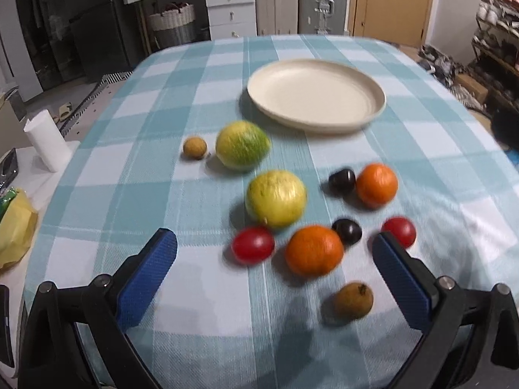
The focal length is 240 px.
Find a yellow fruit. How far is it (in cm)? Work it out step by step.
Location: (275, 198)
Opposite edges: (245, 199), (307, 199)
Apparent span = 307 - 245 = 62 px
Physical span ~ 5.4 cm
Depth = focal length * physical span / apparent span = 240 * 5.4 / 62 = 20.9 cm
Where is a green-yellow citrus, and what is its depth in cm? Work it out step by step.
Location: (243, 144)
Opposite edges: (222, 164), (259, 127)
Apparent span = sqrt((259 - 222)**2 + (164 - 127)**2) = 52 px
Physical span ~ 5.9 cm
Depth = focal length * physical span / apparent span = 240 * 5.9 / 52 = 27.2 cm
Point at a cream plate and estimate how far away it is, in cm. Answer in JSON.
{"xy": [316, 99], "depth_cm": 39.1}
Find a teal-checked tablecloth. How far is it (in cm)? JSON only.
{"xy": [452, 171], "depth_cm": 27.9}
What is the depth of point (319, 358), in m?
0.14
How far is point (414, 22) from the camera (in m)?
2.17
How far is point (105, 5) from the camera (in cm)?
138.3
